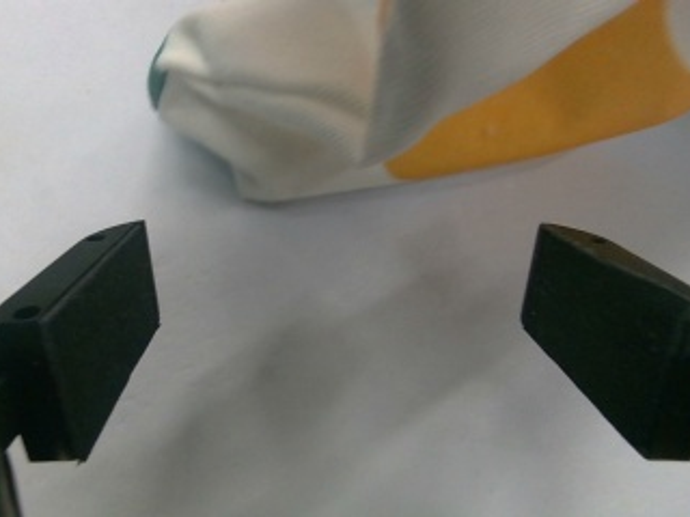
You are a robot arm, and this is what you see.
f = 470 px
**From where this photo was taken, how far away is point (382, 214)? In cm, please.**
About 16.9cm.

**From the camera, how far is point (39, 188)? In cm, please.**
15.6cm, roughly.

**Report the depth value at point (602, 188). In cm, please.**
That's 18.5cm.

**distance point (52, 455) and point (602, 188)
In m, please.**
roughly 0.193m

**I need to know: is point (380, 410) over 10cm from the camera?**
Yes.

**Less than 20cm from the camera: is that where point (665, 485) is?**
Yes.

